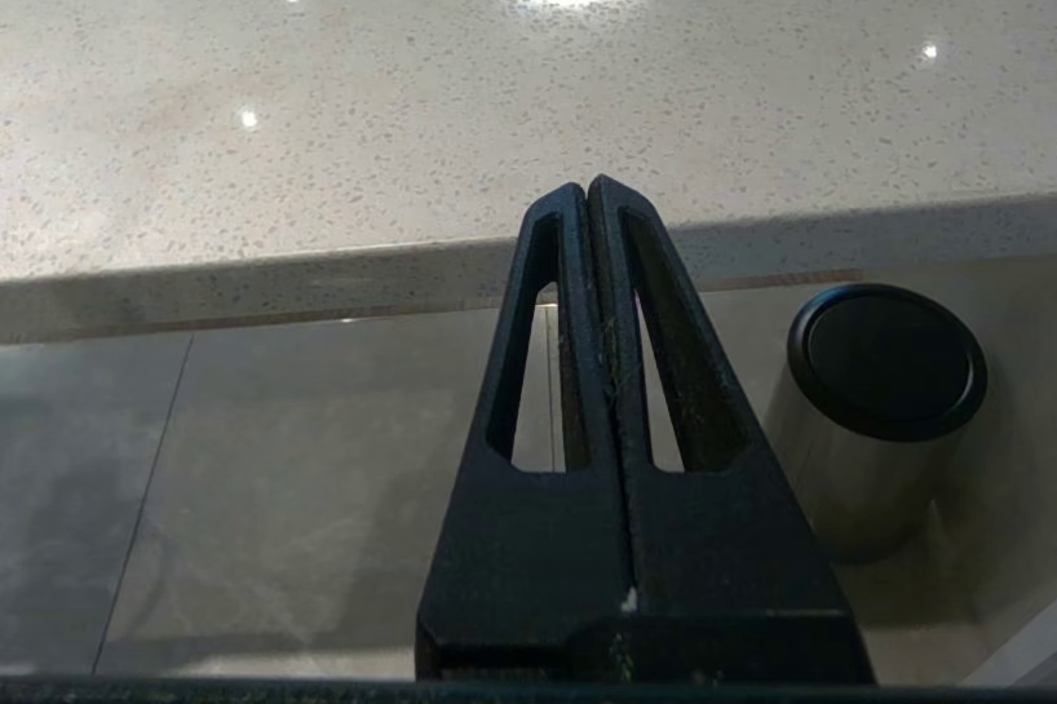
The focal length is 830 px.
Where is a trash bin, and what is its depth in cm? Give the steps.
Location: (876, 402)
Endpoints: (782, 381), (947, 461)
Size in pixels = sqrt((947 - 782)**2 + (461 - 381)**2) = 183 px
Actual size ~ 18.5 cm
Depth = focal length * actual size / size in pixels = 830 * 18.5 / 183 = 83.9 cm
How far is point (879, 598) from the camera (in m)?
1.010
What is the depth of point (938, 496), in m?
1.064
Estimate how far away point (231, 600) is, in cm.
107.6
